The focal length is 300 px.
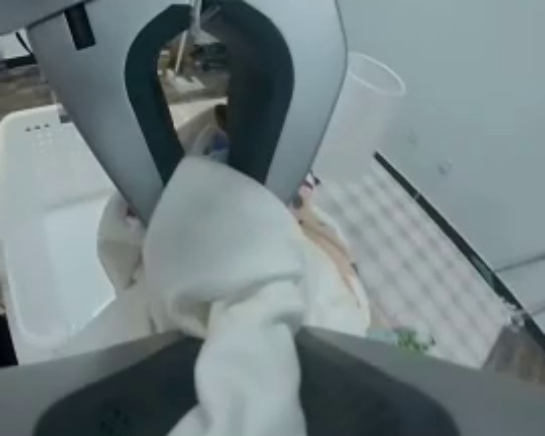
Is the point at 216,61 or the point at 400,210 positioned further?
the point at 216,61

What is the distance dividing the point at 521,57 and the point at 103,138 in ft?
6.00

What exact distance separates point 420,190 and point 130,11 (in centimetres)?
209.9

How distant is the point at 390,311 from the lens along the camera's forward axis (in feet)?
1.99

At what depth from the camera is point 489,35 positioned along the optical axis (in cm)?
121.6

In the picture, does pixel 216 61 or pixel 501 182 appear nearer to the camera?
pixel 501 182

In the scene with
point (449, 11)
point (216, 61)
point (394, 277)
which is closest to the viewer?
point (394, 277)

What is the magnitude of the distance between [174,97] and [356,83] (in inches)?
70.54

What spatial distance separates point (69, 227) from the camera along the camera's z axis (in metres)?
0.44

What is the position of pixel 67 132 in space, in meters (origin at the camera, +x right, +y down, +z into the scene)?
(-0.314, -0.123, 0.395)

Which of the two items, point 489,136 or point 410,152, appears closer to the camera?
point 489,136

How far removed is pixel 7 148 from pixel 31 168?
66mm

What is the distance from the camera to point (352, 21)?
1.75 m

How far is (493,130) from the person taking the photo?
1.42 meters

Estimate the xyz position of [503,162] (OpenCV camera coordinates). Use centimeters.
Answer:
(127.2, -26.3, 144.6)

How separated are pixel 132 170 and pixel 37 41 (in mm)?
67

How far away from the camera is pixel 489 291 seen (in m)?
0.72

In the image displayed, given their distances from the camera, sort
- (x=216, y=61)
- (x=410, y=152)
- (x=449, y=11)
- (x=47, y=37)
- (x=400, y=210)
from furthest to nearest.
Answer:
(x=216, y=61)
(x=410, y=152)
(x=449, y=11)
(x=400, y=210)
(x=47, y=37)

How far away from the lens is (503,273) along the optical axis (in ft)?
5.48

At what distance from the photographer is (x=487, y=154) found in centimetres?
149.8

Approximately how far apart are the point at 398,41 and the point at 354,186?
4.580 ft

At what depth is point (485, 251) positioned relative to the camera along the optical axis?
5.645ft

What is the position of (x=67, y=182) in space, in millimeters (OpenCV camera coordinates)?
(-343, -50, 447)
